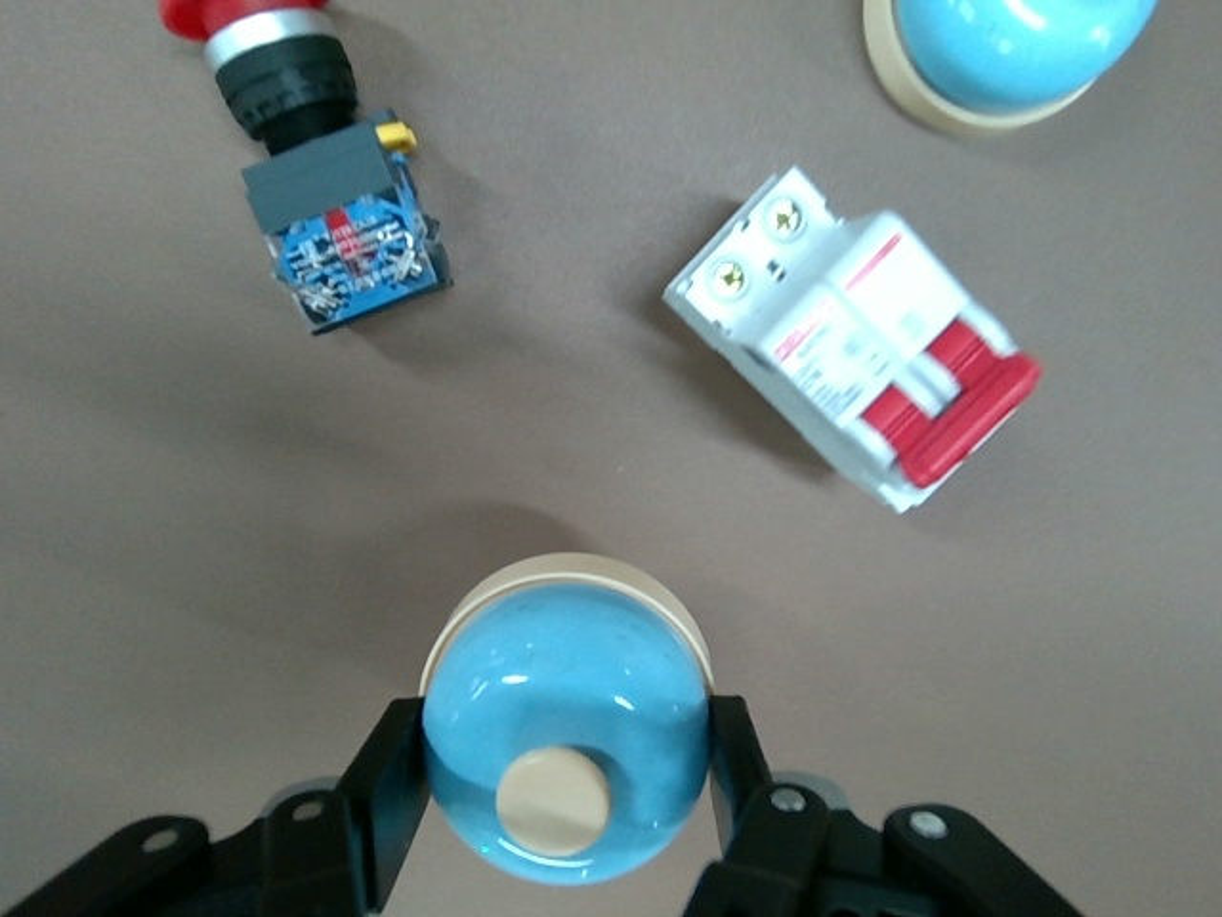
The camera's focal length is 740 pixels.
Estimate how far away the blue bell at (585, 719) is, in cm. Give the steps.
Actual size ≈ 5.4 cm
Endpoints: (422, 719), (709, 719)
Size in pixels = 709 - 422 = 287 px
Distance = focal length * actual size / size in pixels = 740 * 5.4 / 287 = 13.9 cm
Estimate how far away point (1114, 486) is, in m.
0.220
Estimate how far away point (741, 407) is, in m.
0.208
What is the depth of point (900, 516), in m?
0.218
